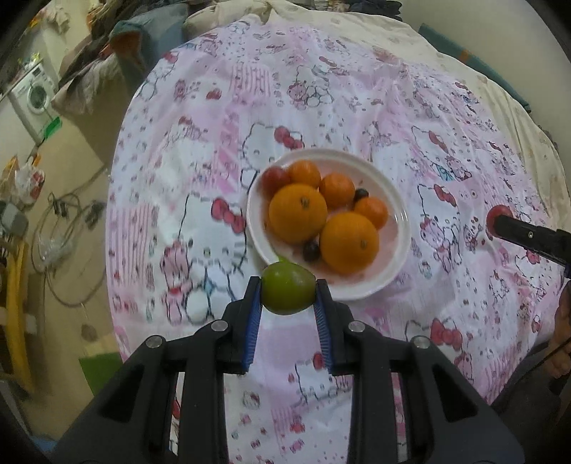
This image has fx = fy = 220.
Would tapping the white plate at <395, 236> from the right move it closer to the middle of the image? yes
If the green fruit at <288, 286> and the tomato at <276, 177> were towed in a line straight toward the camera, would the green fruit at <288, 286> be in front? yes
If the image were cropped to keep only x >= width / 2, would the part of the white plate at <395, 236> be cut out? no
